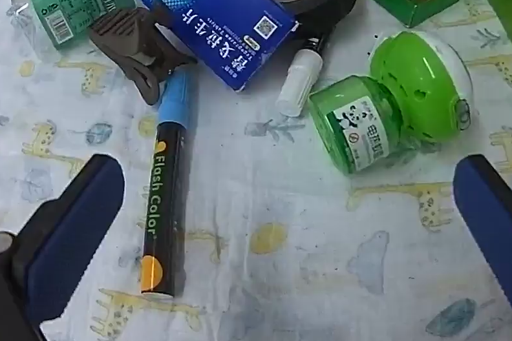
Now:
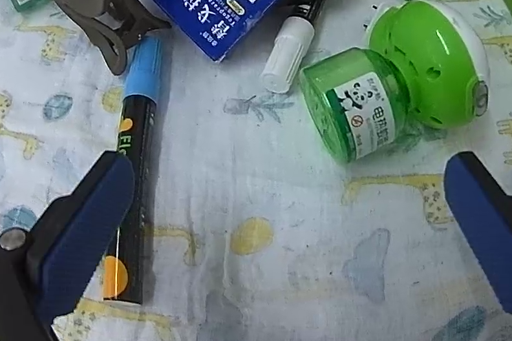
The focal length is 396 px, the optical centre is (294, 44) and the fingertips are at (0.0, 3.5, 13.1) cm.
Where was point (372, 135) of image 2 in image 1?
[368, 150]
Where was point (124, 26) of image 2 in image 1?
[155, 63]
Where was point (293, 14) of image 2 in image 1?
[304, 47]
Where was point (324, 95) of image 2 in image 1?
[326, 117]
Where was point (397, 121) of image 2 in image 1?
[391, 137]
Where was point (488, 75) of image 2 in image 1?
[471, 94]
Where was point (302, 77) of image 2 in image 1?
[310, 102]
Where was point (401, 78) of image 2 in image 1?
[393, 100]
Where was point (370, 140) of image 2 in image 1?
[366, 154]
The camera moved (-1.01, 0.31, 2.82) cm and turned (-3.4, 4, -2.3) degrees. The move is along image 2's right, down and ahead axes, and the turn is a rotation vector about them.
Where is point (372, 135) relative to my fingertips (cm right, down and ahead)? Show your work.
In image 1: (368, 150)
Lens distortion: small
Without the rotation = (368, 150) rotated by (3.4, -4, 2.3) degrees = (335, 127)
Disparity in x = 335 - 372 = -37 px
Pixels from centre = 335 - 294 = 41 px
Depth = (focal length · move right - pixels from centre · move ahead) / disparity = (396 · (-1.01) - 41 · 2.82) / (-37) = (-399.96 - 115.62) / (-37) = -515.58 / (-37) = 13.9 cm
Right of the camera = (x - centre x) · depth / focal length = (372 - 294) · 13.9 / 396 = 2.7 cm
Down from the camera = (y - centre y) · depth / focal length = (135 - 44) · 13.9 / 396 = 3.2 cm
From the fingertips = (right, down, depth) - fingertips = (2.7, 3.2, 13.9) - (0.0, 3.5, 13.1) = (2.7, -0.3, 0.8) cm
Between the fingers? maybe
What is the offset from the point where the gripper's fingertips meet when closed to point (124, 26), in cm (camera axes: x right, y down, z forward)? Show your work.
In image 1: (155, 63)
Lens distortion: too large to triangulate
Estimated depth ≈ 18.6 cm
Right of the camera ≈ -8.6 cm
Down from the camera ≈ -0.9 cm
From the fingertips = (right, down, depth) - fingertips = (-8.6, -0.9, 18.6) - (0.0, 3.5, 13.1) = (-8.6, -4.4, 5.5) cm
Between the fingers? no
